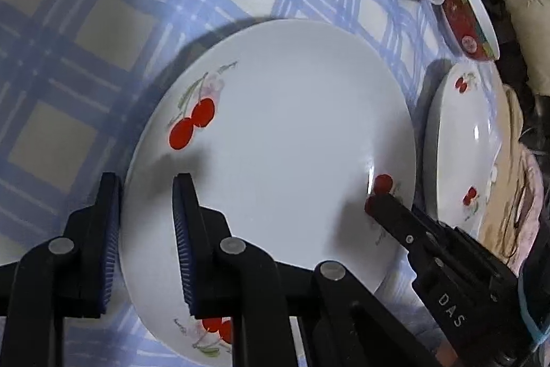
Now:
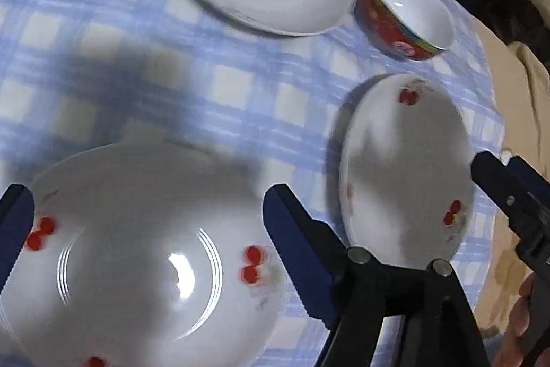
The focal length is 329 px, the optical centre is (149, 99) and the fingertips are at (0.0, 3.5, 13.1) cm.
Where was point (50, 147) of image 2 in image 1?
[225, 14]
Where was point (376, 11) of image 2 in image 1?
[458, 5]
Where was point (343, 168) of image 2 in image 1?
[431, 132]
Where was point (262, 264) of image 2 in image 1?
[387, 194]
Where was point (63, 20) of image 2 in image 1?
out of view
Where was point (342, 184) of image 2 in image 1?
[429, 145]
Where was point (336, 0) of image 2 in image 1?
out of view
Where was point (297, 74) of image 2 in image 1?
[410, 31]
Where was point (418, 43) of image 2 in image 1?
[483, 44]
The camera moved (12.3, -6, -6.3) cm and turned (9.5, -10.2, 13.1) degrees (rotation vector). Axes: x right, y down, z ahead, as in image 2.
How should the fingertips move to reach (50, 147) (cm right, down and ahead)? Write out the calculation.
In image 1: (225, 14)
Lens distortion: small
Without the rotation = (225, 14) rotated by (-9.5, 10.2, -13.1) degrees = (270, 45)
Parallax in x = 270 - 50 = 220 px
Pixels from centre = 270 - 149 = 121 px
Depth = (focal length × move right - pixels from centre × move ahead) / parallax = (329 × 12.3 - 121 × (-6.3)) / 220 = (4046.7 - (-762.3)) / 220 = 4809 / 220 = 21.9 cm
Right of the camera ≈ -6.9 cm
Down from the camera ≈ 3.4 cm
Offset = (right, down, depth) - fingertips = (-6.9, 3.4, 21.9) - (0.0, 3.5, 13.1) = (-6.9, -0.1, 8.8) cm
Between the fingers? no
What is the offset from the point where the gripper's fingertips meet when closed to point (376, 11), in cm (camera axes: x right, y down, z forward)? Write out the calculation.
In image 1: (458, 5)
Lens distortion: too large to triangulate
Depth ≈ 23.6 cm
Right of the camera ≈ 20.5 cm
Down from the camera ≈ -7.9 cm
Offset = (right, down, depth) - fingertips = (20.5, -7.9, 23.6) - (0.0, 3.5, 13.1) = (20.5, -11.4, 10.5) cm
Between the fingers? no
